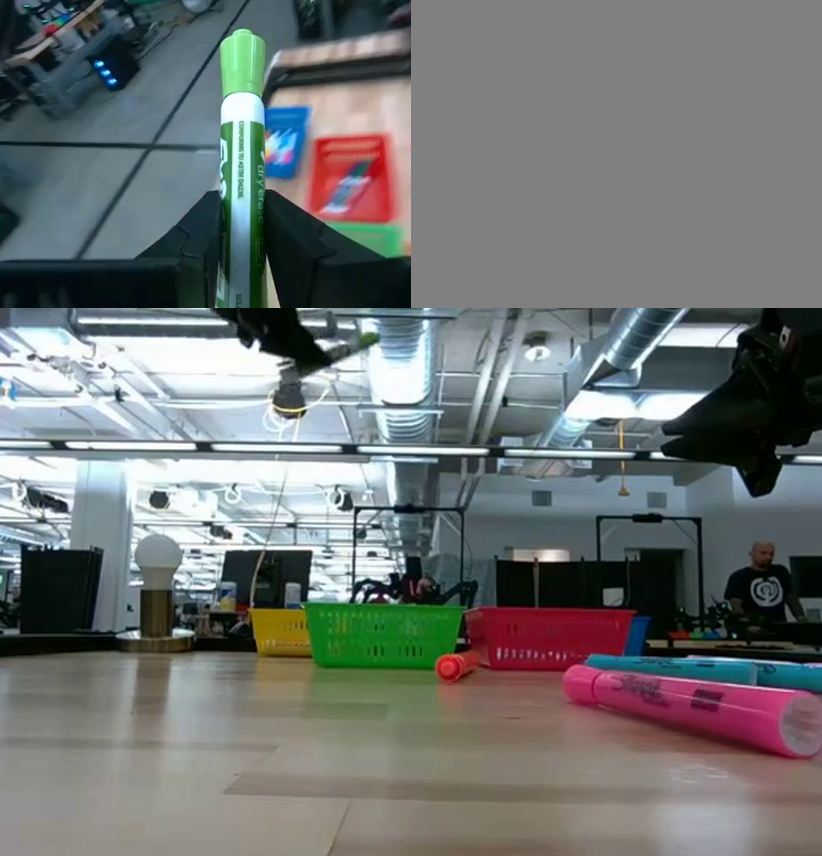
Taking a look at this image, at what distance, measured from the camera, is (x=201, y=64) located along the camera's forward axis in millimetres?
3082

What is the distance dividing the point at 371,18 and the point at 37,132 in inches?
151.43

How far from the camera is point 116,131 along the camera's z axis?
283.7 centimetres

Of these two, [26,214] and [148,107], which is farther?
[148,107]

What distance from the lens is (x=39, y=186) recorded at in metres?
2.702

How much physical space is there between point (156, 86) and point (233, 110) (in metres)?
3.248

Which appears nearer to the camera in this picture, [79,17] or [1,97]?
[79,17]

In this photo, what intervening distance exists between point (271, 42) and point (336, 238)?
114.83 inches

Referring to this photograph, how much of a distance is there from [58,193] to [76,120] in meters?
1.276

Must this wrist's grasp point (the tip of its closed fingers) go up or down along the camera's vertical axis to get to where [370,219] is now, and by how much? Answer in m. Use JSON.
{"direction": "down", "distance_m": 0.066}

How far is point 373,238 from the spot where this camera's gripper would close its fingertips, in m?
0.325

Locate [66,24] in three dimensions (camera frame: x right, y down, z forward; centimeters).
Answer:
(-153.1, -142.2, 311.3)

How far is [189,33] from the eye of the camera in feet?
12.949

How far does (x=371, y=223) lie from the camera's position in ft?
1.146

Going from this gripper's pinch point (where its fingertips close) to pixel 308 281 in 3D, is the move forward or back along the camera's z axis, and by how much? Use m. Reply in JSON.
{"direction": "back", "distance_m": 0.048}

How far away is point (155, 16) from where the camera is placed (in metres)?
4.817

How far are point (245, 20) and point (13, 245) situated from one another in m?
3.276

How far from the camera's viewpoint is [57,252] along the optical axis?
1.951 m

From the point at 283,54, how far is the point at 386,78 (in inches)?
12.30

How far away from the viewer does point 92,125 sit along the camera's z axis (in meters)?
3.174

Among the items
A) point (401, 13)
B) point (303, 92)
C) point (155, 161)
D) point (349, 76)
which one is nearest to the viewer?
point (401, 13)

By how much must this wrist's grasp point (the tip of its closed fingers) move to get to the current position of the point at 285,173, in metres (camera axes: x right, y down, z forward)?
(0.131, 0.015, 0.388)

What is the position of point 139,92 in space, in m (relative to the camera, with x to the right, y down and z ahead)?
(-0.768, -0.713, 3.267)

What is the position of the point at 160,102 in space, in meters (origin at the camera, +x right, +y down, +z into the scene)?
(-0.457, -0.532, 2.873)

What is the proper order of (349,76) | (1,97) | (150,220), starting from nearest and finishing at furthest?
(349,76), (150,220), (1,97)

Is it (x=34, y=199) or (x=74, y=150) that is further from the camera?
(x=74, y=150)

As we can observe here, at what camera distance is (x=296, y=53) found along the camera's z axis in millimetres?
789
